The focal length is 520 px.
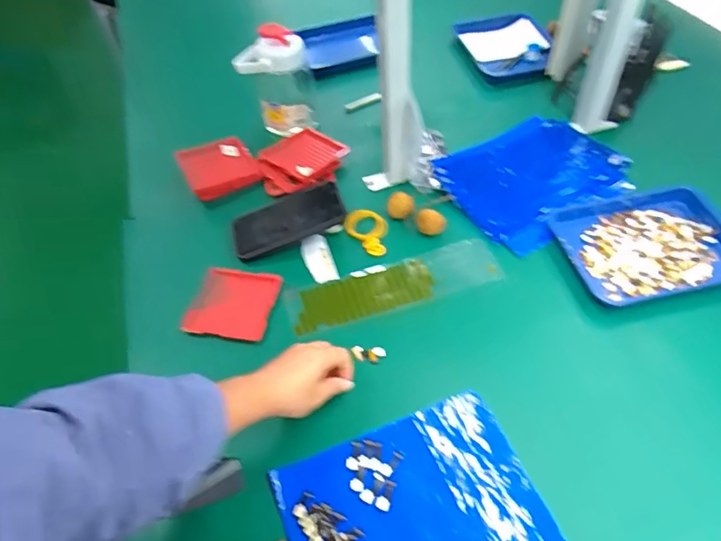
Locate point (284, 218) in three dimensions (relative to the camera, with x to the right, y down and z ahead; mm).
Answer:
(-102, -70, 698)

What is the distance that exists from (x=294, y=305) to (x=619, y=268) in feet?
1.325

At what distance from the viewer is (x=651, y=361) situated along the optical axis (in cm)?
61.4

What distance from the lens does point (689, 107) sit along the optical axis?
0.960 metres

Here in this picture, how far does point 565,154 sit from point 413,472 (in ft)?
1.784

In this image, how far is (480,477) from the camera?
50.3cm

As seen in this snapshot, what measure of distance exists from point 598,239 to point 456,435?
33.5 cm

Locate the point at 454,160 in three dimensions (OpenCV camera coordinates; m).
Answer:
(0.140, -0.163, 0.771)

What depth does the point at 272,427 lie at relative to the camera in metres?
0.554

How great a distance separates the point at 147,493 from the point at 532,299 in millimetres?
474

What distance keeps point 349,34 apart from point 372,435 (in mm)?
861

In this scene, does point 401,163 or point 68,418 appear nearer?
point 68,418

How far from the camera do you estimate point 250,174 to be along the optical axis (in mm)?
773

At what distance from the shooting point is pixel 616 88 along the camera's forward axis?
0.770 m

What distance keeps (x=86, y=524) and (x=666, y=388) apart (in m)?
0.603

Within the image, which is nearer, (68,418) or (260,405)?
(68,418)

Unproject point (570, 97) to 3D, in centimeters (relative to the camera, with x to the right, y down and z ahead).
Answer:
(34.9, -28.7, 86.0)

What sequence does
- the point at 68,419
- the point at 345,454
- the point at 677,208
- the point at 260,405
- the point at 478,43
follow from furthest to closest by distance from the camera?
1. the point at 478,43
2. the point at 677,208
3. the point at 345,454
4. the point at 260,405
5. the point at 68,419

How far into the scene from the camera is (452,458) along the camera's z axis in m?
0.516

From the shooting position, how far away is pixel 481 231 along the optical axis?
0.692 m

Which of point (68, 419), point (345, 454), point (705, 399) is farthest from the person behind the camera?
point (705, 399)

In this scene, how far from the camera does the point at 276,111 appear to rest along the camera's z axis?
0.810m
